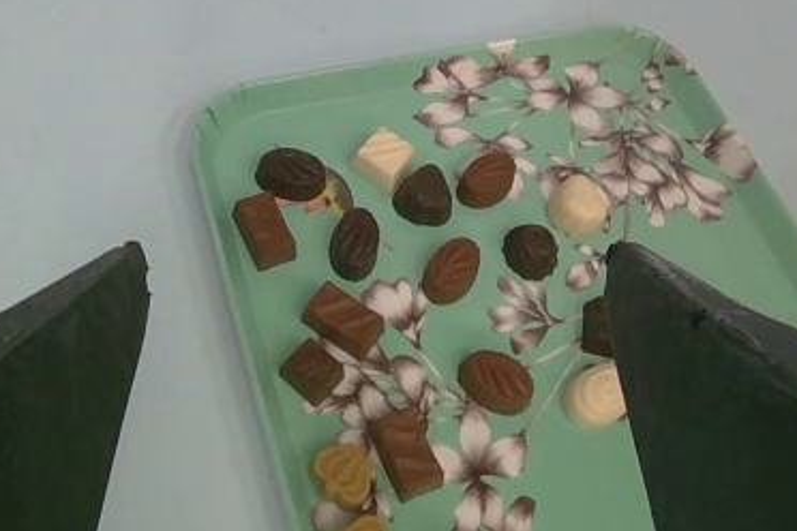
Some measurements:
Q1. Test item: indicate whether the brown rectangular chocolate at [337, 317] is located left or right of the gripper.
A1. Left for the brown rectangular chocolate at [337, 317].

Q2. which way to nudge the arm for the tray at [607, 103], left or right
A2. My answer: right.

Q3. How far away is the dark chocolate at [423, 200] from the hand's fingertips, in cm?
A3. Close to 27.6 cm.

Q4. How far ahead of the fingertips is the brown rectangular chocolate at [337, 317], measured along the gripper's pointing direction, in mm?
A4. Approximately 108 mm.

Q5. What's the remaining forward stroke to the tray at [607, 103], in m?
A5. Looks like 0.265 m.

